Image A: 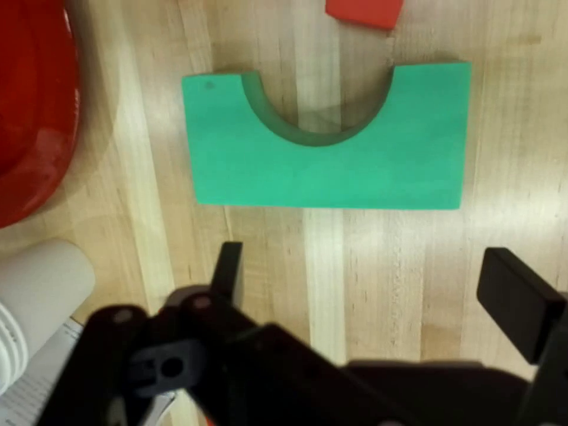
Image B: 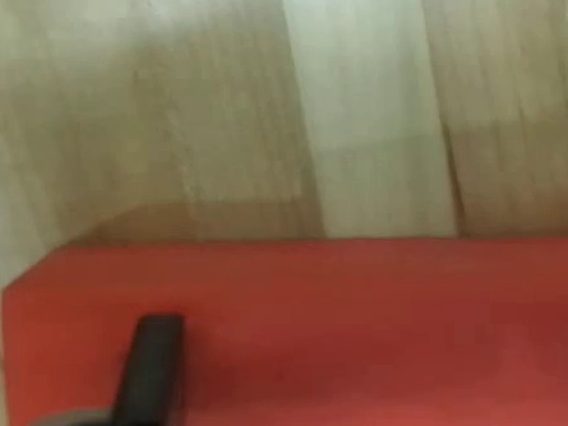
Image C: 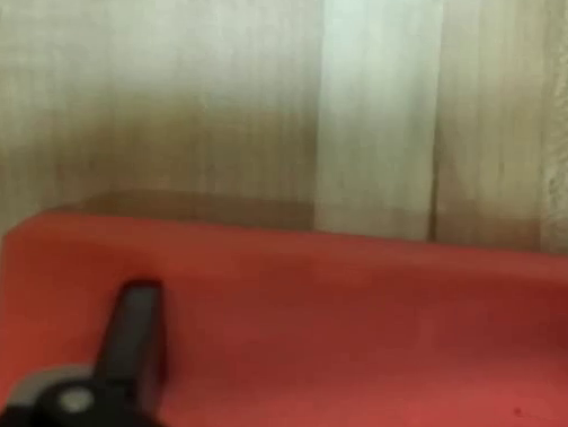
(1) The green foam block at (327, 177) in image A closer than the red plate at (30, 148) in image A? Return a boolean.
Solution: true
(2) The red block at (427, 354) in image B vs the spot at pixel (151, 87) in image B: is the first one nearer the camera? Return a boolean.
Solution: true
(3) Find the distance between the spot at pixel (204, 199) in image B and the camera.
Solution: The spot at pixel (204, 199) in image B sits about 19.3 cm away.
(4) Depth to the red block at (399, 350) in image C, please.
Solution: About 16.4 cm from the camera.
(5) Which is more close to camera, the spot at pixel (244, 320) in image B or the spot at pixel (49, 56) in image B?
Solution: The closer one is the spot at pixel (244, 320) in image B.
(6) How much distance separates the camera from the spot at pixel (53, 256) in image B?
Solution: Close to 18.4 cm.
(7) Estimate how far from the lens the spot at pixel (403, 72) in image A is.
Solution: Around 21.4 cm.
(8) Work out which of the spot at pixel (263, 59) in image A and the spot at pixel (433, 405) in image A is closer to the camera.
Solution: The spot at pixel (433, 405) in image A.
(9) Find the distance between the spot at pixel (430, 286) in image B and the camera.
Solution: I'd estimate 15.9 cm.
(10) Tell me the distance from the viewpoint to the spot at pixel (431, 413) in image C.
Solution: Its depth is about 16.6 cm.
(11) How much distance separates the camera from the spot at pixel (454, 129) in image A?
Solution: The depth is 21.8 cm.
